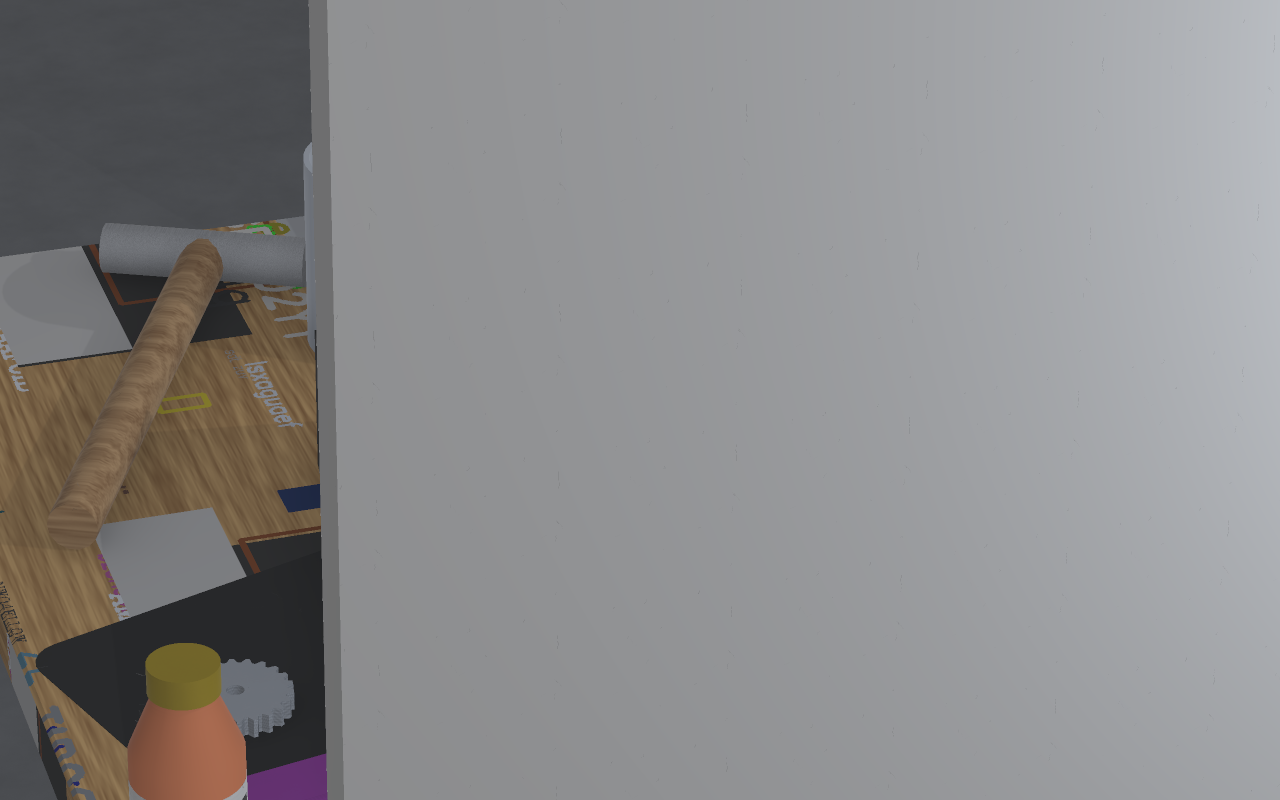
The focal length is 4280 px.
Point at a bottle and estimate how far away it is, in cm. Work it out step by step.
Pixel: (186, 731)
Endpoints: (138, 721), (234, 721)
Span in pixels = 234 - 138 = 96 px
Real span: about 3.8 cm
Depth = focal length * real span / span in pixels = 4280 * 3.8 / 96 = 169.4 cm
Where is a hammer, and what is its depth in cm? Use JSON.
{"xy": [159, 348], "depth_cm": 216.7}
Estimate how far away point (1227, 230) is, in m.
1.295
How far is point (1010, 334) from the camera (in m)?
1.287
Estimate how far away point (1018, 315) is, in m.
1.285
